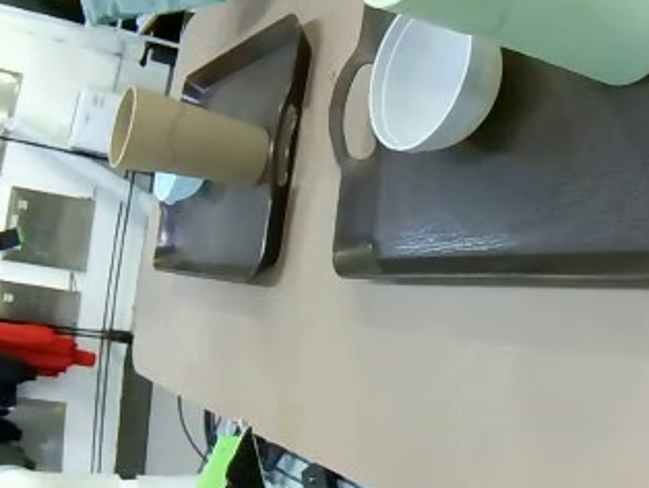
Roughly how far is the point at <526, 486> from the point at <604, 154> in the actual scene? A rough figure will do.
20 cm.

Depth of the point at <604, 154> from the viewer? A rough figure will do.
39 cm.

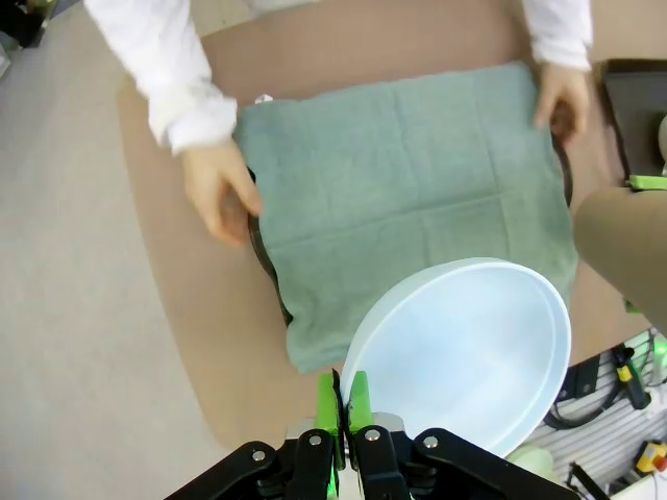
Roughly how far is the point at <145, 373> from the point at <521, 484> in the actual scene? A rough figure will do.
134 cm.

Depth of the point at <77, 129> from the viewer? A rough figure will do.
106 cm.

